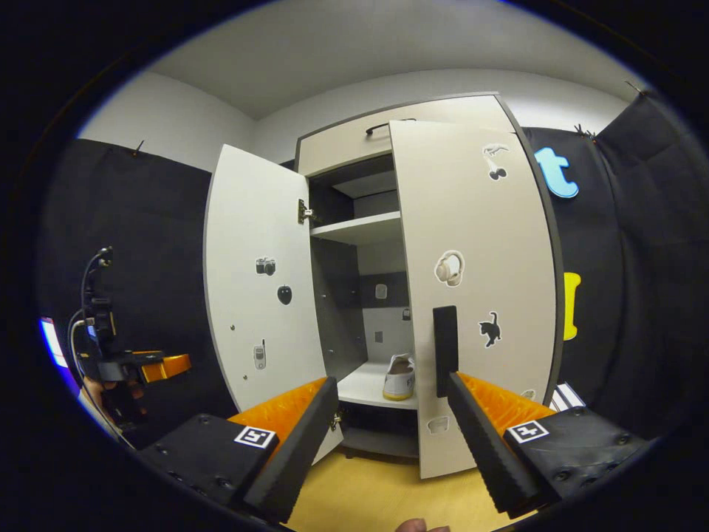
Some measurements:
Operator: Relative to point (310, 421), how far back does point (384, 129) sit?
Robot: 35.2 cm.
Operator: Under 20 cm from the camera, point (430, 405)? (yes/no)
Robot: No.
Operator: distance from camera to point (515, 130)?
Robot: 32.2 cm.
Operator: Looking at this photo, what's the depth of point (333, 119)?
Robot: 120.9 cm.
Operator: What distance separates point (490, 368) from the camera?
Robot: 31.4 cm.
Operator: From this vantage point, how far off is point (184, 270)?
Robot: 101.9 cm.
